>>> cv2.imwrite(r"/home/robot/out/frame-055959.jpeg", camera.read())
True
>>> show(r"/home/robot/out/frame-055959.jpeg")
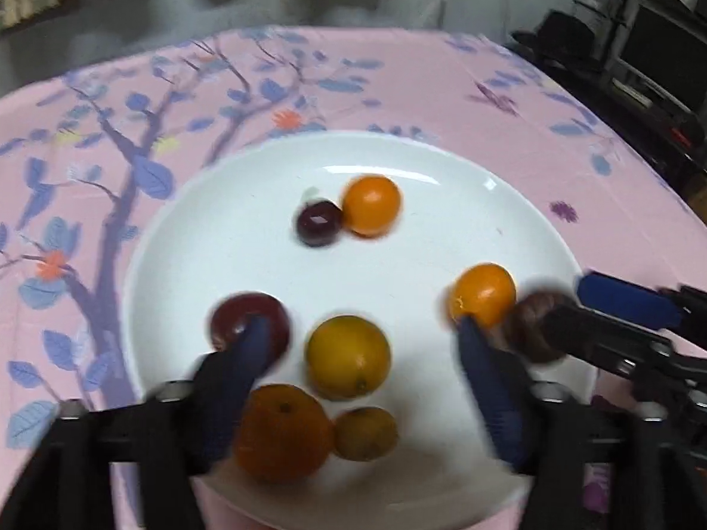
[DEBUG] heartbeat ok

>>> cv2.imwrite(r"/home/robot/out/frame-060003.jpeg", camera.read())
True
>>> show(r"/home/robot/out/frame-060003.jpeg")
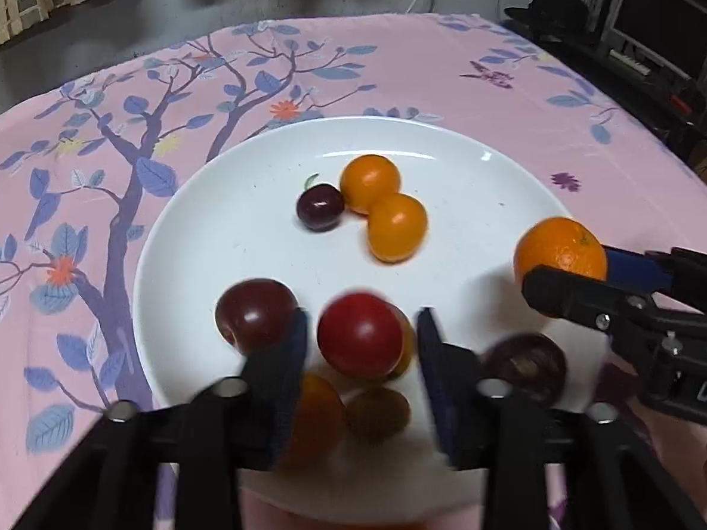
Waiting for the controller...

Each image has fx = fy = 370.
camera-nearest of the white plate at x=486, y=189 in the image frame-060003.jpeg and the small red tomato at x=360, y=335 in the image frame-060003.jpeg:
small red tomato
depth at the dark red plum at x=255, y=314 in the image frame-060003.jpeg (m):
0.150
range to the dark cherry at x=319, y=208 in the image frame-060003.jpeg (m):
0.216
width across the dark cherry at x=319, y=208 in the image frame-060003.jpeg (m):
0.029
